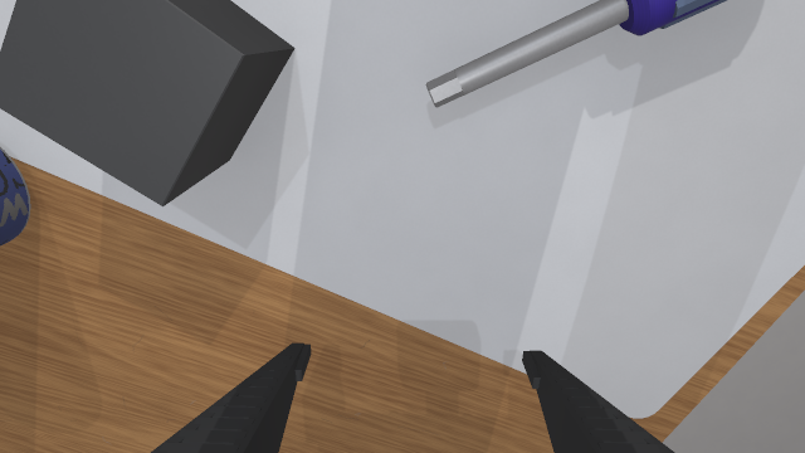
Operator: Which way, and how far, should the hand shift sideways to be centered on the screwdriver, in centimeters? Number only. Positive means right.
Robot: 4.3
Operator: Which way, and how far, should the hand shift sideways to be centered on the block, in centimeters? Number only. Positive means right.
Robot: -6.9
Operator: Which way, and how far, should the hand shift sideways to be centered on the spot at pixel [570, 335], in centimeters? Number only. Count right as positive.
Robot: 6.9
